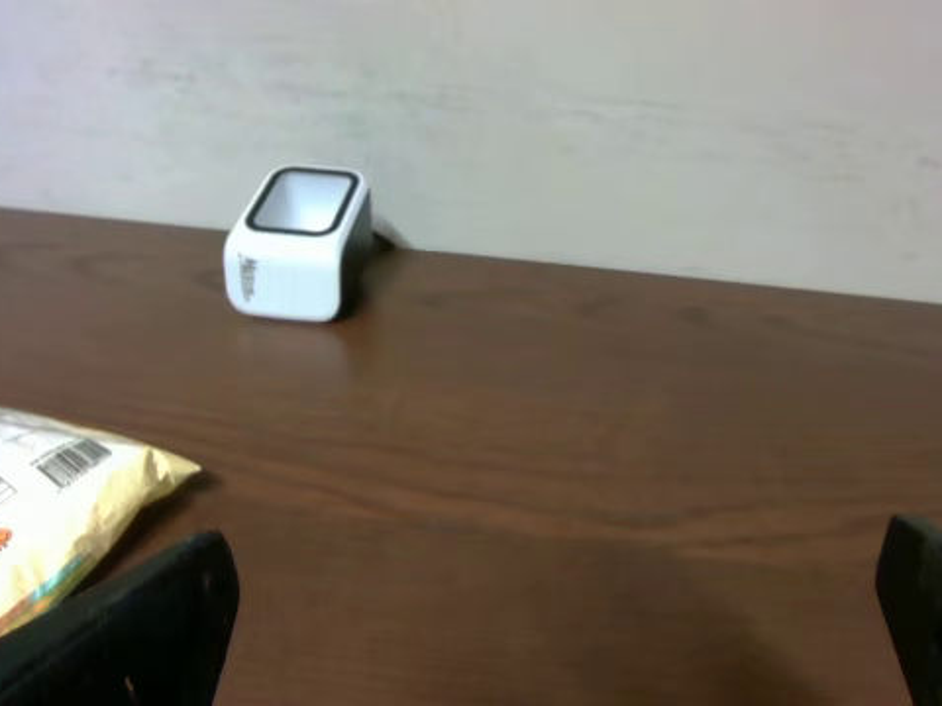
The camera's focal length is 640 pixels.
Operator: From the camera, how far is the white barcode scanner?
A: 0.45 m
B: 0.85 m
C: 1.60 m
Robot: A: 0.45 m
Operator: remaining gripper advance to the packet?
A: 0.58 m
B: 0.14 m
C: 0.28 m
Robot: B: 0.14 m
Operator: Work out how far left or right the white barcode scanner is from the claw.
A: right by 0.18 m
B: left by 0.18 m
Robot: B: left by 0.18 m
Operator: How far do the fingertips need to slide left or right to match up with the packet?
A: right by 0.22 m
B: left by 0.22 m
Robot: B: left by 0.22 m
